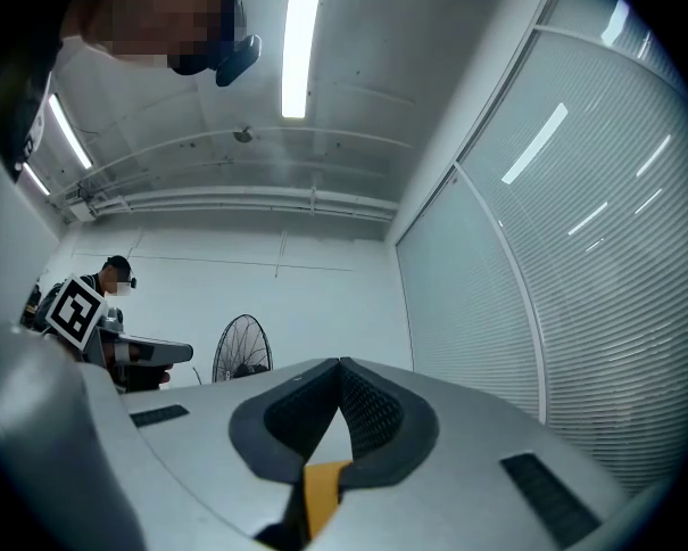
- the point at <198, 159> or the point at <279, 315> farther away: the point at <198, 159>
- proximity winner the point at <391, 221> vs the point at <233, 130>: the point at <233, 130>
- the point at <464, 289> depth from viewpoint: 0.99 metres
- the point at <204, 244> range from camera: 1.94 metres
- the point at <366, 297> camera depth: 1.97 metres
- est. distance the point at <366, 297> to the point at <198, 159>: 3.58 metres
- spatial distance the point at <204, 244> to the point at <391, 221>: 2.56 metres
